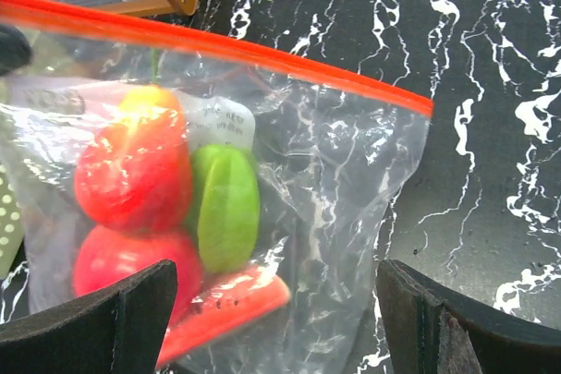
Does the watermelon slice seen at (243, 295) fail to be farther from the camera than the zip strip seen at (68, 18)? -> no
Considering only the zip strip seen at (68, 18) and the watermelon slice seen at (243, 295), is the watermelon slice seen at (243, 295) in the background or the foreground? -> the background
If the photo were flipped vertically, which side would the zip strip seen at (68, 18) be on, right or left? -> left
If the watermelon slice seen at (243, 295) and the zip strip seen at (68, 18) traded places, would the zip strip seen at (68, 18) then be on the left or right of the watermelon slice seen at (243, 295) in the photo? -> right
